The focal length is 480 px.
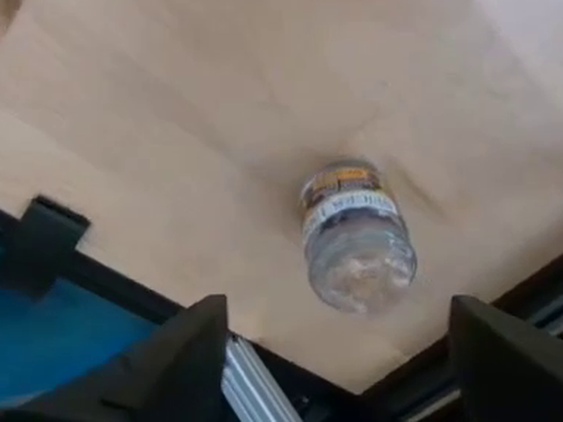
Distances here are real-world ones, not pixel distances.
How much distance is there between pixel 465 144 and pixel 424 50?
45 millimetres

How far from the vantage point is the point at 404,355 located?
27.2 centimetres

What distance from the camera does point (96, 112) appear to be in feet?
0.604

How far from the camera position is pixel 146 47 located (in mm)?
171

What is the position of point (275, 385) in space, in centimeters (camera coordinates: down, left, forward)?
(9.4, 0.3, 25.4)

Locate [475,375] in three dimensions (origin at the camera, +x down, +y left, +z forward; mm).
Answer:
(32, -37, 89)

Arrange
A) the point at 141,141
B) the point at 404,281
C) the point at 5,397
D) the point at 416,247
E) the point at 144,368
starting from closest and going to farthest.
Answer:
the point at 144,368
the point at 404,281
the point at 141,141
the point at 416,247
the point at 5,397

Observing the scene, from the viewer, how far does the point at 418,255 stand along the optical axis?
230mm

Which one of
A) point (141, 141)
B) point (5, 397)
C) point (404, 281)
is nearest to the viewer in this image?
point (404, 281)

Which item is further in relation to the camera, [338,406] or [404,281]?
[338,406]

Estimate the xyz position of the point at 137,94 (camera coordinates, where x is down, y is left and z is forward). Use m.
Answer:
(-0.043, 0.054, 0.181)

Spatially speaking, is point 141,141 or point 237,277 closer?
point 141,141

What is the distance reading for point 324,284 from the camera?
166 mm

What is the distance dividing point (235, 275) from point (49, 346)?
0.355 feet

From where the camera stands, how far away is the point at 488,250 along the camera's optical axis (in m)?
0.230

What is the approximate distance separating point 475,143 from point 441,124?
1.8cm

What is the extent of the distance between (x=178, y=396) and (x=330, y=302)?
106 millimetres

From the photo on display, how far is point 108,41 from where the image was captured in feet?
0.557

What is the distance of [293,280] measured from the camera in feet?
0.774

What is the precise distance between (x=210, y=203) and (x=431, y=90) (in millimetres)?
102

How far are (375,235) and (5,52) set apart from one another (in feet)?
0.473

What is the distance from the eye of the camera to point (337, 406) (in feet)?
0.928

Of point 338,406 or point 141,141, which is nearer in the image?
point 141,141
